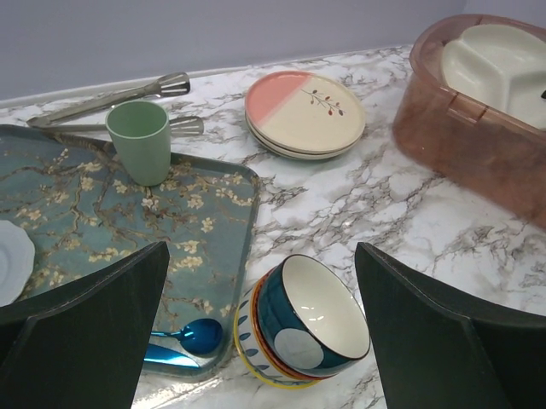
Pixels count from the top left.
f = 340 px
end effector tip to the blue spoon at pixel 200,336 distance	0.261 m
forward reach from fingertips to the bowl at pixel 311,319	0.028 m
end effector lateral offset to the bowl at pixel 311,319	right: 0.037 m
